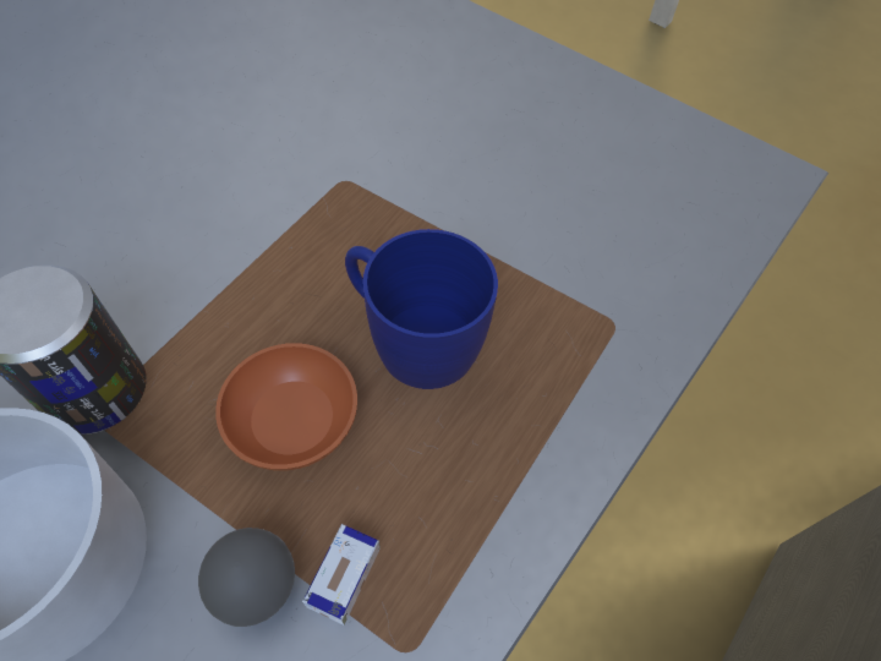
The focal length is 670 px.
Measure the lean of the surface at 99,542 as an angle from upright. 1 deg
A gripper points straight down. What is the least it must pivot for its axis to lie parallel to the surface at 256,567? 68 deg
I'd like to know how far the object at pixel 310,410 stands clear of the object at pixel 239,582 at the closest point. 41mm
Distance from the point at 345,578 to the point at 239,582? 67mm
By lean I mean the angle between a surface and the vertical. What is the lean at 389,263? 1 deg
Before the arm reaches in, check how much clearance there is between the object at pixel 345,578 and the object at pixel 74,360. 183mm
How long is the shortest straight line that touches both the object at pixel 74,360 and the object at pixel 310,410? 64mm
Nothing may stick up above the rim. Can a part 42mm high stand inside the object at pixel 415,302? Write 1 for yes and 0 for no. 1
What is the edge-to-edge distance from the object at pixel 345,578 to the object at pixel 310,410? 46mm
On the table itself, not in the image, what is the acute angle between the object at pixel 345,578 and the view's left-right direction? 67 deg
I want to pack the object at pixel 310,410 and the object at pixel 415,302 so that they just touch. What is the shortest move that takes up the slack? 26mm
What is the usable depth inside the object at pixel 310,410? 23mm
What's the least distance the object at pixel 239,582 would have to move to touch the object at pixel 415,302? 141mm
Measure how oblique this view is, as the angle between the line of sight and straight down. 33 deg
